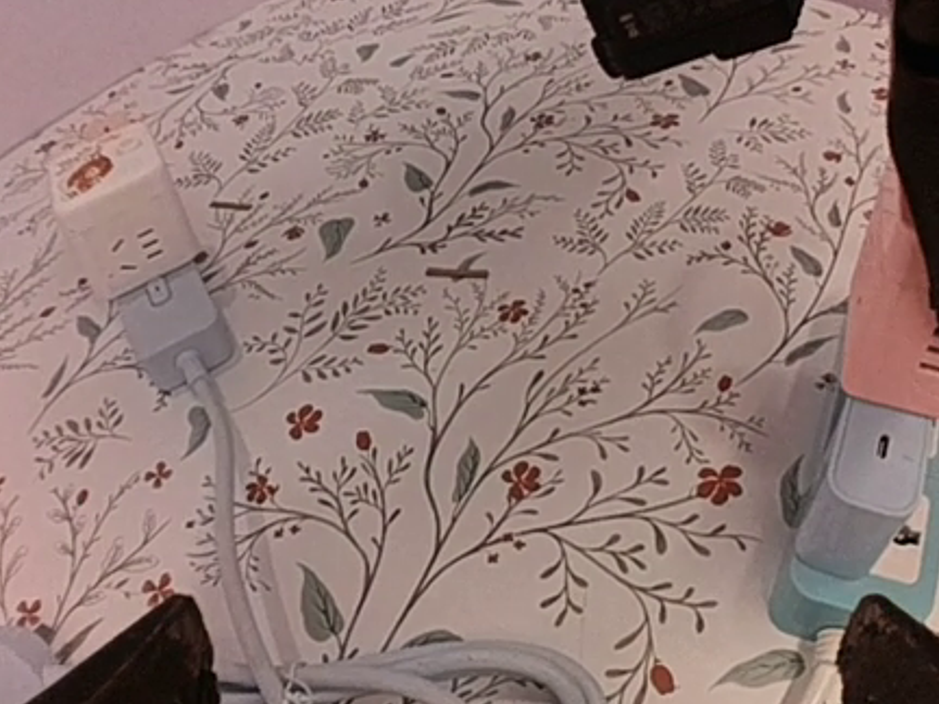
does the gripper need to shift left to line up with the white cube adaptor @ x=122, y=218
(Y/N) Y
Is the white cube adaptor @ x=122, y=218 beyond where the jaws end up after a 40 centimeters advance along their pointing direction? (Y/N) N
